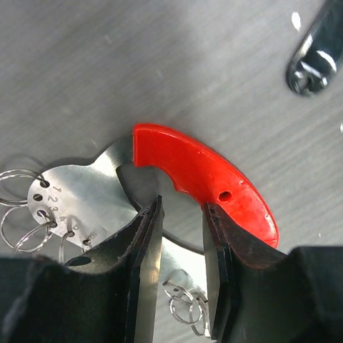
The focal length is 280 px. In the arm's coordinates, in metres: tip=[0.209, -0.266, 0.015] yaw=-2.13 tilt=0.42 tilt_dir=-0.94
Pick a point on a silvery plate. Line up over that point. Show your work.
Silvery plate: pixel (85, 201)
Going straight down, the gripper lands at: (181, 202)
Gap right in the image ≈ -0.049 m
Gap up in the image ≈ 0.007 m
Image right, in the arm's axes = (cos(yaw), sin(yaw)) = (cos(-2.13), sin(-2.13)) = (-0.531, -0.848)
Image up, in the arm's axes = (-sin(yaw), cos(yaw)) = (0.848, -0.531)
Move = gap right × image right + gap up × image up = -0.049 × (-0.531, -0.848) + 0.007 × (0.848, -0.531) = (0.032, 0.038) m
New position = tip + move = (0.209, -0.266) + (0.032, 0.038) = (0.241, -0.228) m
Length of the move = √(0.032² + 0.038²) = 0.050 m
Lined up before moving (within 0.02 m)? 0.050 ≥ 0.02, so no
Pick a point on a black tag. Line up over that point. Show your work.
Black tag: pixel (321, 46)
Going straight down, the gripper lands at: (181, 202)
Gap right in the image ≈ 0.061 m
Gap up in the image ≈ 0.078 m
Image right, in the arm's axes = (cos(yaw), sin(yaw)) = (cos(-2.13), sin(-2.13)) = (-0.531, -0.848)
Image up, in the arm's axes = (-sin(yaw), cos(yaw)) = (0.848, -0.531)
Move = gap right × image right + gap up × image up = 0.061 × (-0.531, -0.848) + 0.078 × (0.848, -0.531) = (0.034, -0.093) m
New position = tip + move = (0.209, -0.266) + (0.034, -0.093) = (0.243, -0.359) m
Length of the move = √(0.034² + (-0.093)²) = 0.099 m
Lined up before moving (within 0.02 m)? 0.099 ≥ 0.02, so no
